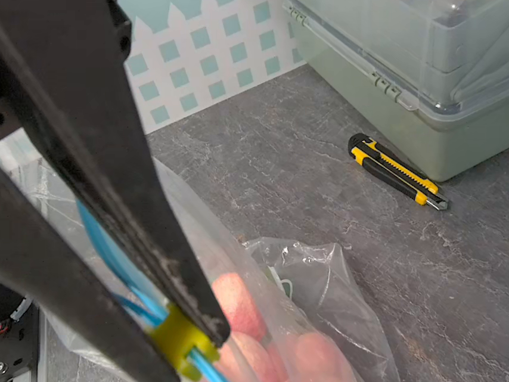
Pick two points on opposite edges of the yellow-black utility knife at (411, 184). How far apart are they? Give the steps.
True size ≈ 15.6 cm
Endpoints: (349, 140), (446, 208)
Size in the image = sqrt((446 - 349)^2 + (208 - 140)^2) = 118 px
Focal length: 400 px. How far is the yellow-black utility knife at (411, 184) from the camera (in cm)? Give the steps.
Depth = focal length * true size / size in the image = 400 * 15.6 / 118 = 52.9 cm
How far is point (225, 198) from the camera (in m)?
0.571
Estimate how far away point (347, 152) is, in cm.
58.0
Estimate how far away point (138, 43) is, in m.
0.678
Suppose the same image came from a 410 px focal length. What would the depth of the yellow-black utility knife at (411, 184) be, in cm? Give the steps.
Depth = focal length * true size / size in the image = 410 * 15.6 / 118 = 54.2 cm
